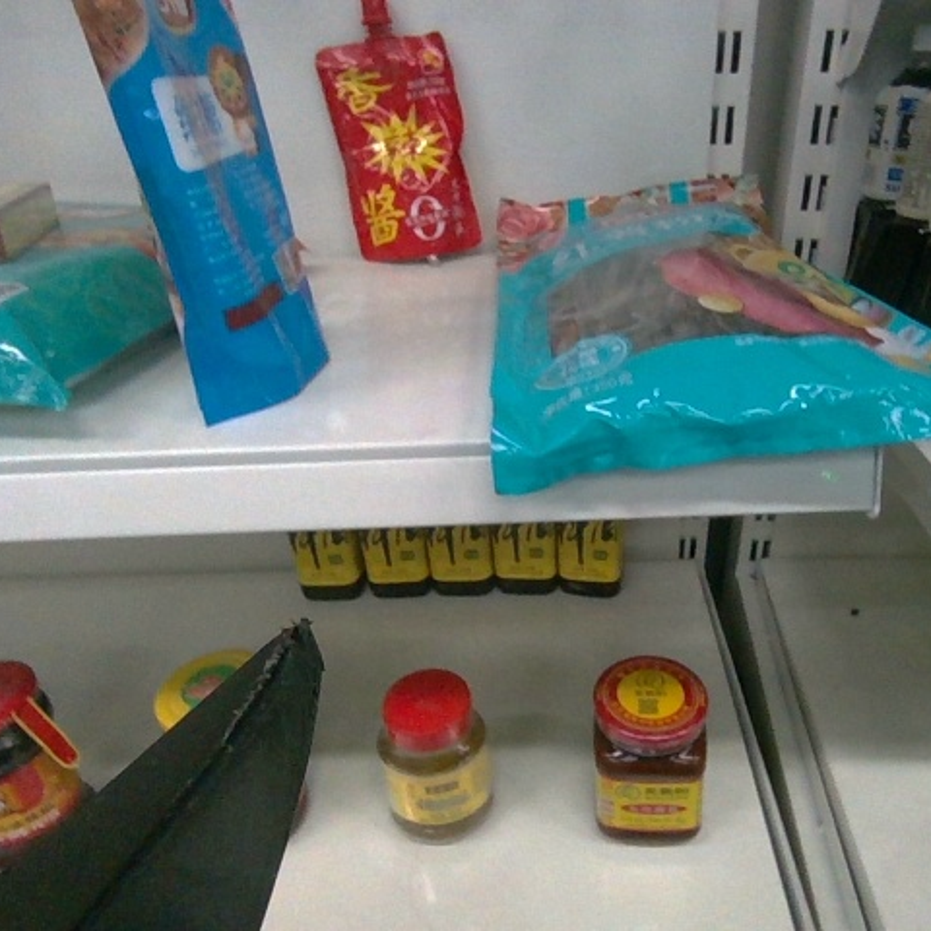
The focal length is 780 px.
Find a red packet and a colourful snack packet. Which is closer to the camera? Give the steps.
Red packet: pixel (388, 88), depth ≈ 54.8 cm
Colourful snack packet: pixel (169, 59), depth ≈ 29.5 cm
Comparison: 29.5 < 54.8
Answer: colourful snack packet
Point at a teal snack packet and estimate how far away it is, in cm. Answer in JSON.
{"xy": [666, 340], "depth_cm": 32.3}
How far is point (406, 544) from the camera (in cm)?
69.7
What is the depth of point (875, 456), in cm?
30.6
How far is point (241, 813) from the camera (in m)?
0.079
